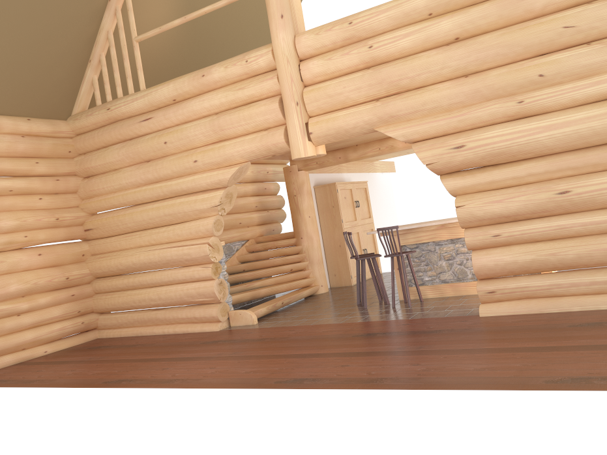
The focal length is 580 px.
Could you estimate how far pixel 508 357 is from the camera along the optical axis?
560 cm

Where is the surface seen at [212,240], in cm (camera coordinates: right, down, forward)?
(-158, 22, 1009)

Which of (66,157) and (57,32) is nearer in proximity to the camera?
(57,32)

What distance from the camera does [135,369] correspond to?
25.8ft

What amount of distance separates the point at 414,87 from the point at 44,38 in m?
6.65

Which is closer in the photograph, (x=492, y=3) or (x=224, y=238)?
(x=492, y=3)

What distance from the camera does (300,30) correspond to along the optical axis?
9.14 meters

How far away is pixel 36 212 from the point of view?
10.7m

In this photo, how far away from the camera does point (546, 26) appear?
7.05m

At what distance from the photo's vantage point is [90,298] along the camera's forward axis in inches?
454

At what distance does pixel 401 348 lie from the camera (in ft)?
21.8

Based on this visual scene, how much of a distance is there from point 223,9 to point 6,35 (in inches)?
204

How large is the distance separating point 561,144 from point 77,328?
9018 millimetres

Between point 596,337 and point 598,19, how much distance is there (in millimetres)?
3705

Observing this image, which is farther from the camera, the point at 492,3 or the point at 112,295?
the point at 112,295

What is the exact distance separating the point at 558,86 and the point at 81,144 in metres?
8.67

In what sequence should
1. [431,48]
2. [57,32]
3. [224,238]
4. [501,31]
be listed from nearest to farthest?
[501,31] < [431,48] < [57,32] < [224,238]

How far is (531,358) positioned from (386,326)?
2.77m

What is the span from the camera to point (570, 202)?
23.2ft

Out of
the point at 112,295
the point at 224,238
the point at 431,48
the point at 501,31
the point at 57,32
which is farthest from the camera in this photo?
the point at 224,238

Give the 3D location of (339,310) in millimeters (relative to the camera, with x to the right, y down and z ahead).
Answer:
(622, 1443, 10058)

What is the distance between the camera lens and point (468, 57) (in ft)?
24.8

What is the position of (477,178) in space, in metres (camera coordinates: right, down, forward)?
(2.31, -0.65, 7.70)
